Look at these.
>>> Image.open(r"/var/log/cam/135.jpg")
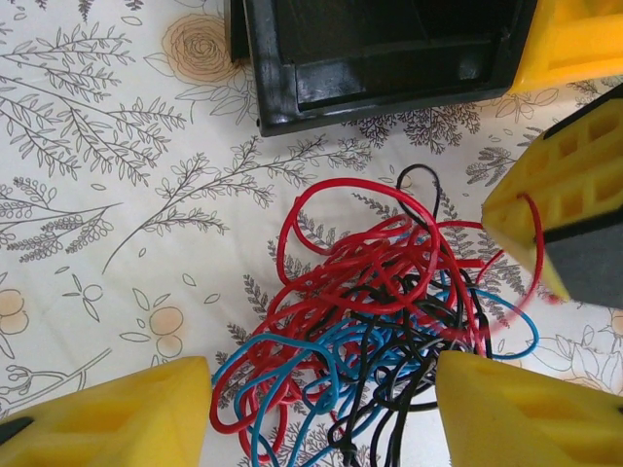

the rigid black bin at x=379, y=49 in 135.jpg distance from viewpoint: 15.0 cm
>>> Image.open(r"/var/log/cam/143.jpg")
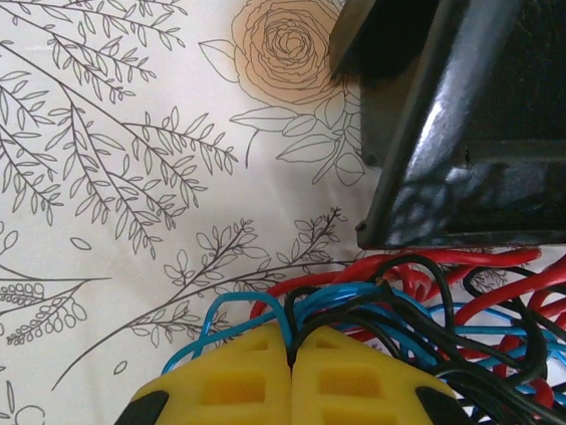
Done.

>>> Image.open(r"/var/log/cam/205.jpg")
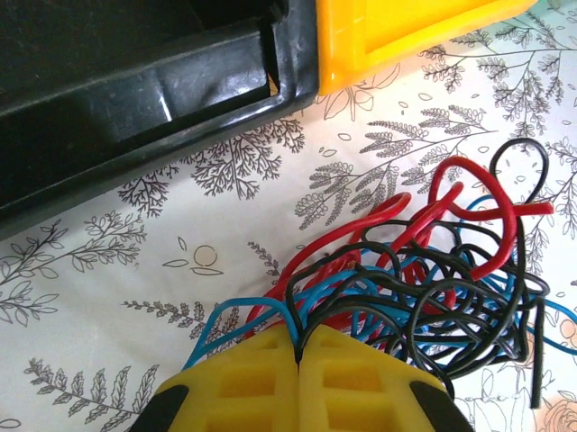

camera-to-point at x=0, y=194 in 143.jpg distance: 10.2 cm
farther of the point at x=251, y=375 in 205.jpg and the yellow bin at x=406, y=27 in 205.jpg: The yellow bin at x=406, y=27 in 205.jpg
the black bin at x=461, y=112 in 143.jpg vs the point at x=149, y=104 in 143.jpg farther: The point at x=149, y=104 in 143.jpg
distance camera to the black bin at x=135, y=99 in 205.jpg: 8.2 cm
